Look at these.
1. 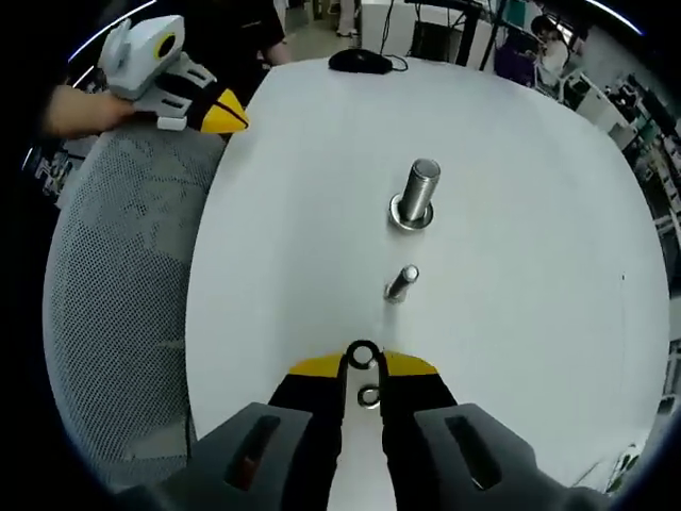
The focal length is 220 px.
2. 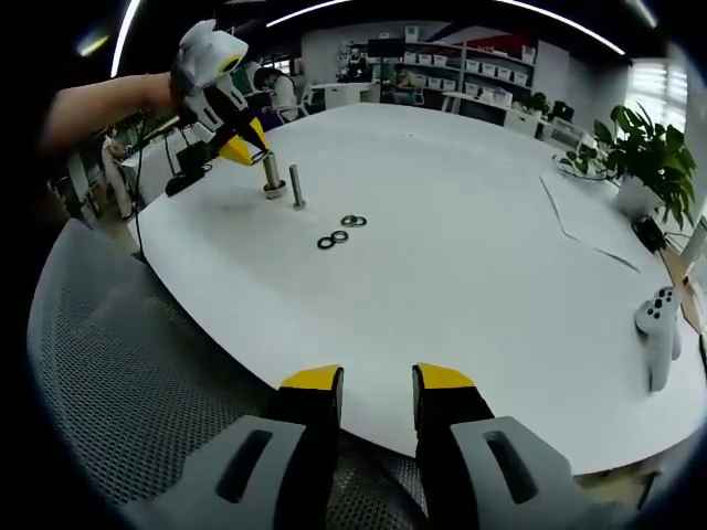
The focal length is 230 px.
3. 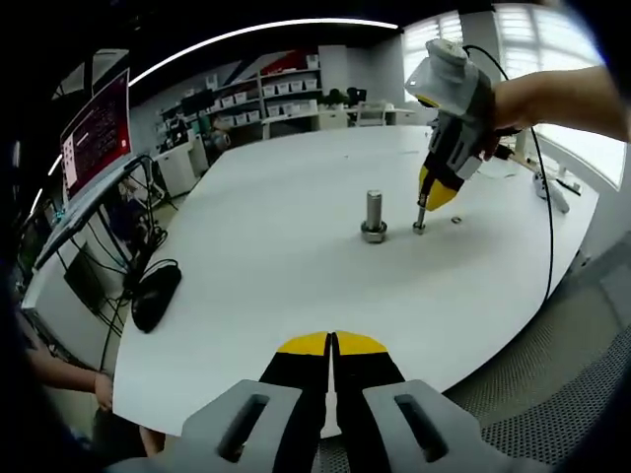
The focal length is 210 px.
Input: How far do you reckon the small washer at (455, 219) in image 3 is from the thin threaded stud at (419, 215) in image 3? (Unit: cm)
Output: 8.8 cm.
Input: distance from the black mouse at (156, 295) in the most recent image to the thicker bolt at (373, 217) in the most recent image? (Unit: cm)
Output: 30.8 cm.
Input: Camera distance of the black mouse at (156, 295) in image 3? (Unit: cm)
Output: 20.0 cm.
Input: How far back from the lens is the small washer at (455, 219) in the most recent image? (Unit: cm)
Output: 29.4 cm.
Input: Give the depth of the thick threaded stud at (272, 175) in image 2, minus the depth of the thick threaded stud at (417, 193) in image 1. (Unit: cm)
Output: 15.8 cm.
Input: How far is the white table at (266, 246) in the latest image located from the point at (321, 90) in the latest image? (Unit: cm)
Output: 544.2 cm.
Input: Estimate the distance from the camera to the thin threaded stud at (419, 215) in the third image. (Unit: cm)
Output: 26.4 cm.
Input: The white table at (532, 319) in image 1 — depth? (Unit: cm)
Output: 15.2 cm.
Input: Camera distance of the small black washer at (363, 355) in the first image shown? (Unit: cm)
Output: 15.0 cm.
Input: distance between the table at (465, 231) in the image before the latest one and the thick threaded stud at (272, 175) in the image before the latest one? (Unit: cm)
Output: 26.8 cm.
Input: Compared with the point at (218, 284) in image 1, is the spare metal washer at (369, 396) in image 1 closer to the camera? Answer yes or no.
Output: Yes.
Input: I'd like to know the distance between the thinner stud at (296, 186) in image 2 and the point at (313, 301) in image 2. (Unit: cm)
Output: 15.6 cm.
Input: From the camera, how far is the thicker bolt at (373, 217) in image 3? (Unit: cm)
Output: 25.9 cm.
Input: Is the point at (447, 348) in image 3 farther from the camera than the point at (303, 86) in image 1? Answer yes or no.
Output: No.
